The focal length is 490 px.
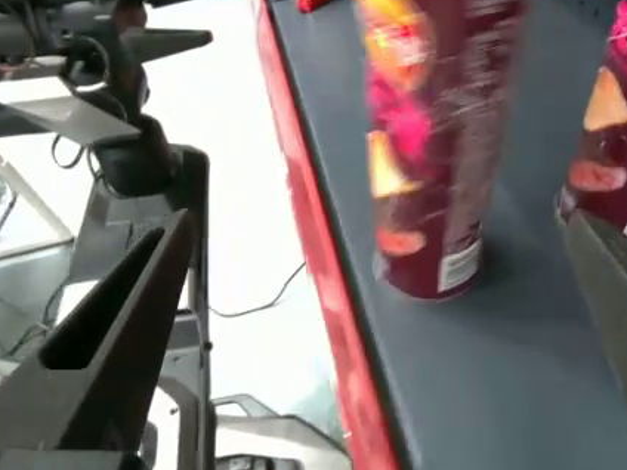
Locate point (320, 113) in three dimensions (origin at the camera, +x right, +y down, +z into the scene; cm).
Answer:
(0.6, -10.3, 41.2)

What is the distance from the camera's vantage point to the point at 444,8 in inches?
6.45

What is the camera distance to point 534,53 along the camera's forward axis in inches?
16.77

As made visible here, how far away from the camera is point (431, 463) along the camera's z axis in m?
0.223

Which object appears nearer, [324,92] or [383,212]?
[383,212]

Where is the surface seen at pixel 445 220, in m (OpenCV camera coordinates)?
(0.066, -0.007, 0.240)

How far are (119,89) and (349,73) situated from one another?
0.739ft

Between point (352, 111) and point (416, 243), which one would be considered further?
point (352, 111)

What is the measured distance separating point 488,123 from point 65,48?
1.345 feet

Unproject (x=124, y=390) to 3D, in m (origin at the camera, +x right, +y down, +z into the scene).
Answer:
(-0.033, 0.028, 0.088)

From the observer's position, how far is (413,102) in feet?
0.641

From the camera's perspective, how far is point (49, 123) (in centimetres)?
50.0

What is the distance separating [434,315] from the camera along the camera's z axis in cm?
27.3

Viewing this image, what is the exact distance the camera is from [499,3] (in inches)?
6.47

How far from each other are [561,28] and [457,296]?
321 millimetres

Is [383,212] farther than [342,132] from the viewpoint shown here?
No

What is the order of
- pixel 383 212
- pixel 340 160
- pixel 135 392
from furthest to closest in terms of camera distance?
pixel 340 160 → pixel 383 212 → pixel 135 392

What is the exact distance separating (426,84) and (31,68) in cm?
43.4

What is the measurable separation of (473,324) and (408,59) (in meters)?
0.153

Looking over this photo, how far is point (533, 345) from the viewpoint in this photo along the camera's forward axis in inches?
9.95

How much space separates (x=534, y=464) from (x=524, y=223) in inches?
5.84

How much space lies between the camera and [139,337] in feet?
0.310

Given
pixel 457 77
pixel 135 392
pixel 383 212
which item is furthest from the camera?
pixel 383 212
